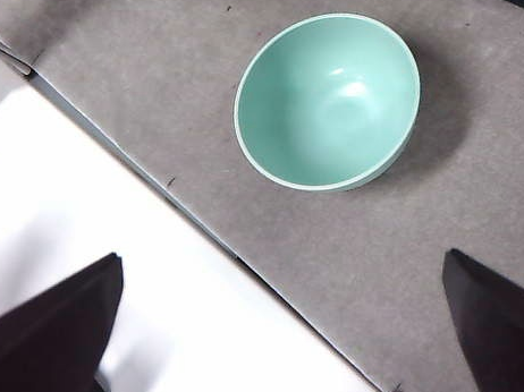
(1) how far forward along the gripper's axis is the teal bowl at (328, 101) relative to the finger tips
Solution: Approximately 25.2 cm.
(2) What's the lateral misalignment of the teal bowl at (328, 101) relative to the jaws?
Solution: 3.2 cm right, roughly.
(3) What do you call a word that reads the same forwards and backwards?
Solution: A palindrome
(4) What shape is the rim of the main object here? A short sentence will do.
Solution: Its rim is round.
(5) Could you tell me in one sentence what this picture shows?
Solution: An empty mint-green bowl sits on a grey surface beside a white area, with dark gripper fingers at the lower left and right edges.
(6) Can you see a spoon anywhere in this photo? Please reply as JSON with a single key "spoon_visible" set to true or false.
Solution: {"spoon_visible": false}
